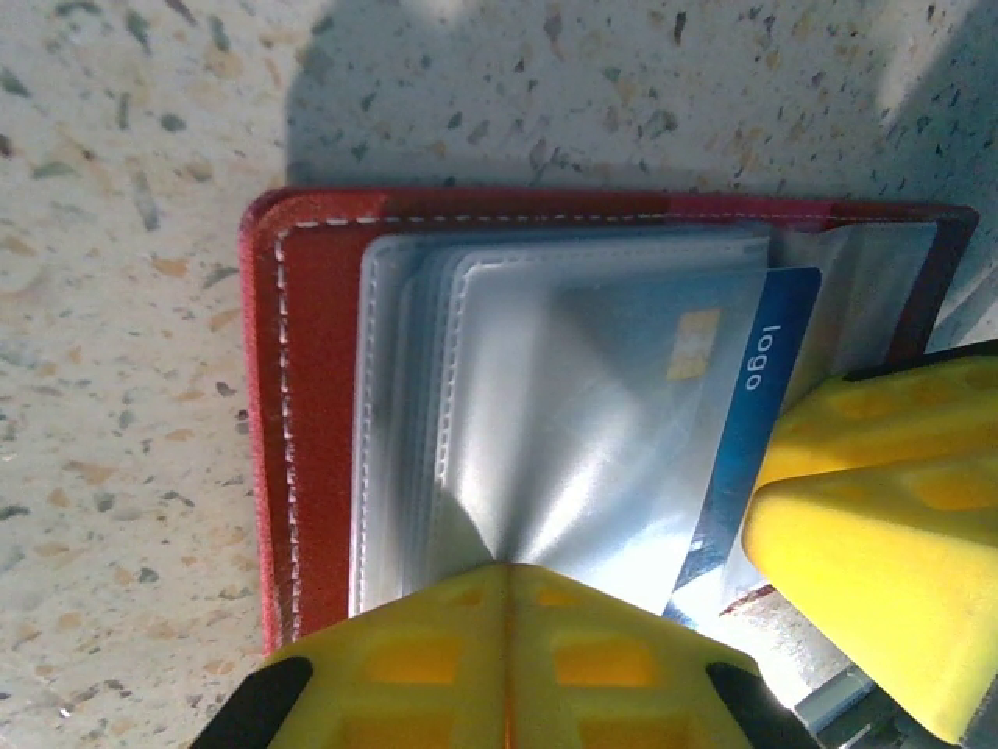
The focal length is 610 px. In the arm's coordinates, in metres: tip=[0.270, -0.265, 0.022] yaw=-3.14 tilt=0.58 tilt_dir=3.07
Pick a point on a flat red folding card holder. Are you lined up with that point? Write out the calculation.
Flat red folding card holder: at (312, 408)
Where the gripper would land: (467, 547)
Error right in the image ~ -0.022 m
Error up in the image ~ 0.038 m
Image right, in the arm's axes = (cos(yaw), sin(yaw)) = (cos(-3.14), sin(-3.14)) = (-1.000, -0.002)
Image up, in the arm's axes = (-sin(yaw), cos(yaw)) = (0.002, -1.000)
Move = error right * image right + error up * image up = -0.022 * (-1.000, -0.002) + 0.038 * (0.002, -1.000) = (0.022, -0.038) m
Target = tip + move = (0.270, -0.265) + (0.022, -0.038) = (0.292, -0.303) m
Length of the move = sqrt(0.022**2 + (-0.038)**2) = 0.044 m
Lined up (within 0.02 m)? 0.044 >= 0.02, so no
